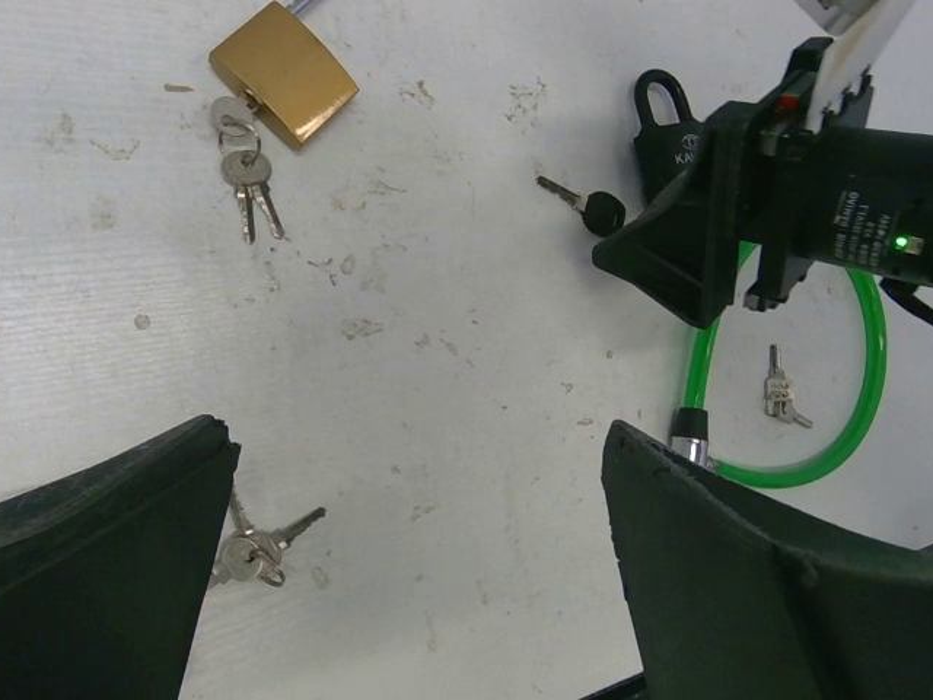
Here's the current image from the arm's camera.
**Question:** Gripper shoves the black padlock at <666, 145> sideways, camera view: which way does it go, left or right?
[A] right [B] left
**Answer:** A

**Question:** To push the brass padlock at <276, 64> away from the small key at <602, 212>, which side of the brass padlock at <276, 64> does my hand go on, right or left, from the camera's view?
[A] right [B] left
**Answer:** A

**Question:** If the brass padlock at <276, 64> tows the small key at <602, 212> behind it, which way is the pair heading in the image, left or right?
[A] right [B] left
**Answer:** B

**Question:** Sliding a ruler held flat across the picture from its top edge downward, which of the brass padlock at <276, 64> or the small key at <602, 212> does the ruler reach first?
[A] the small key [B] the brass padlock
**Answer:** B

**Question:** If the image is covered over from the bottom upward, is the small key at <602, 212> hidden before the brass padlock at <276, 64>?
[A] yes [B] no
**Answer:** A

